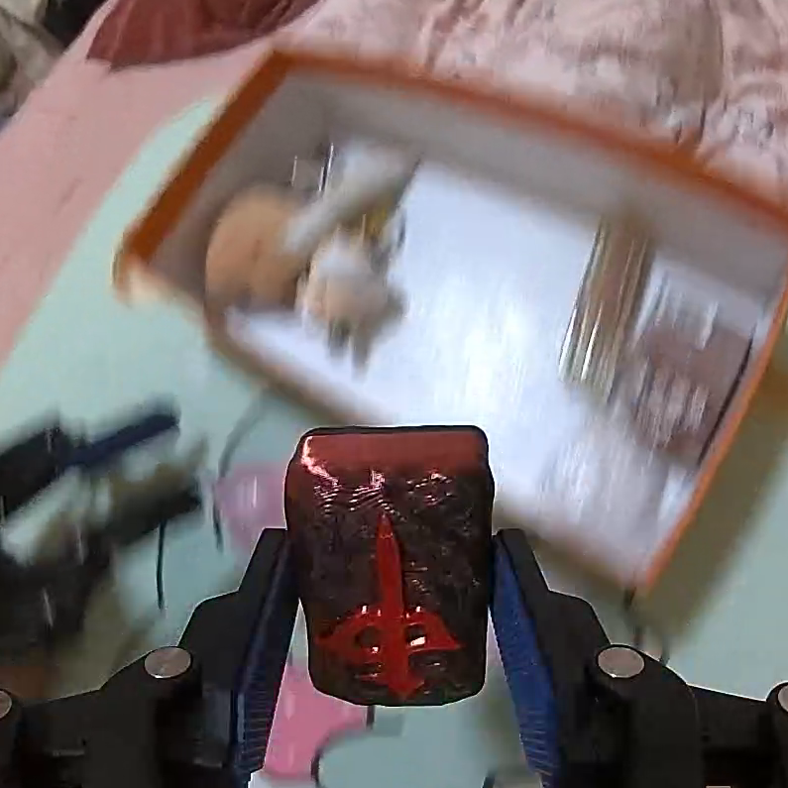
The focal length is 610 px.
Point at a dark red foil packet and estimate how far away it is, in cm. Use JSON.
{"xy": [390, 512], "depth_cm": 10.6}
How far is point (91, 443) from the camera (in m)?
0.242
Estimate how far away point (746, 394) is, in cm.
15.6
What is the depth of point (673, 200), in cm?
19.8
